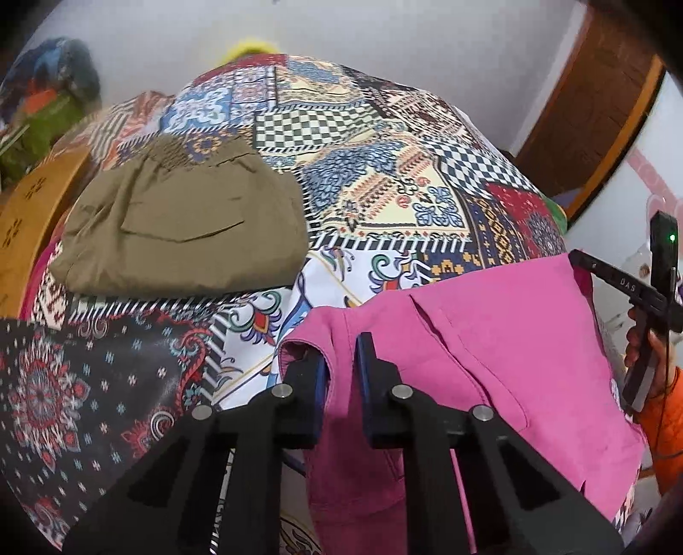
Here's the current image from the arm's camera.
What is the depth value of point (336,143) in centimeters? 35.8
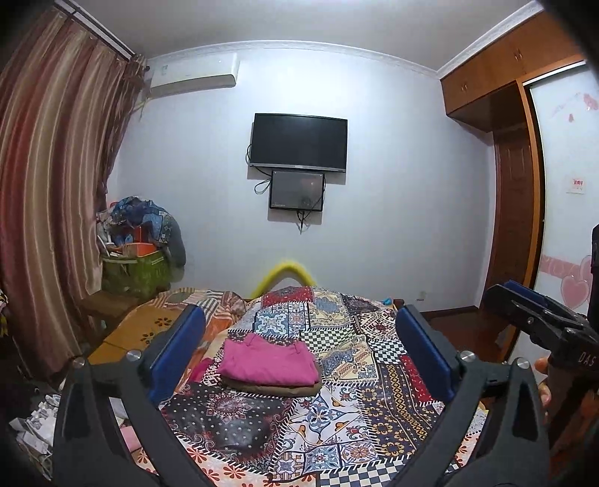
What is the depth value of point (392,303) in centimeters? 121.4
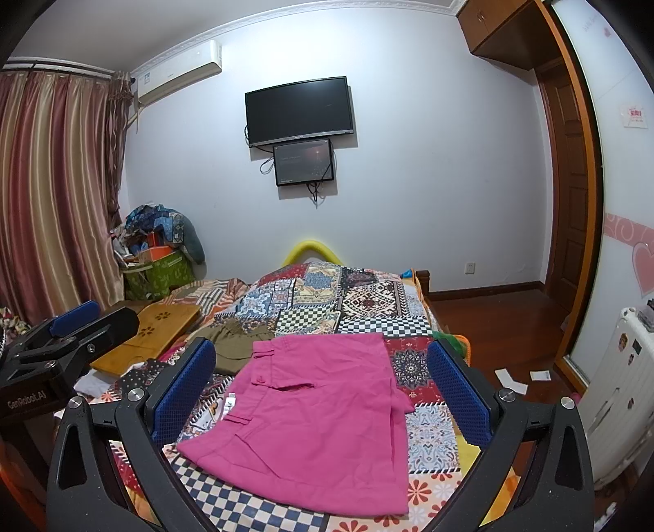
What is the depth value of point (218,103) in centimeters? 151.9
